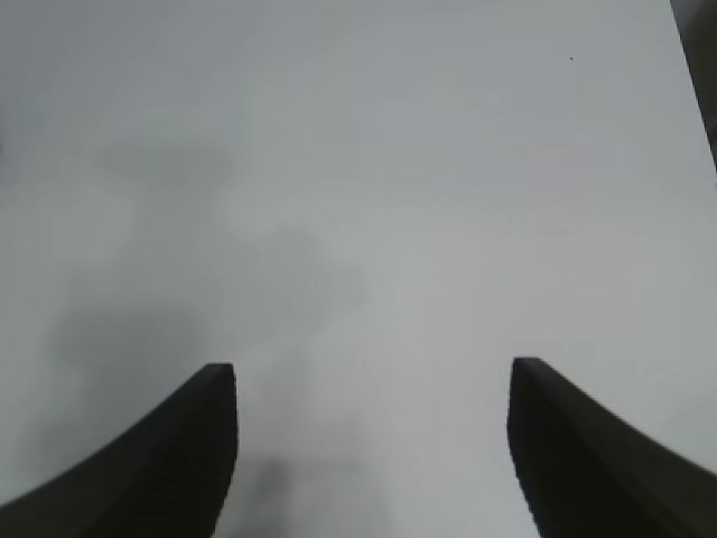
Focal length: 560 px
Which is further off, the point at [450, 304] or the point at [655, 453]?
the point at [450, 304]

Does the camera see the point at [421, 520] from a shorter distance than the point at [623, 220]? Return a boolean.
true

Depth to the point at [26, 216], please. Report lengths in millimetres.
approximately 374mm

For this image, determine the depth of the point at [44, 216]. Report lengths in millimetres.
approximately 374mm

I'm checking: the point at [622, 358] further than 200mm from the camera? Return a boolean.
true

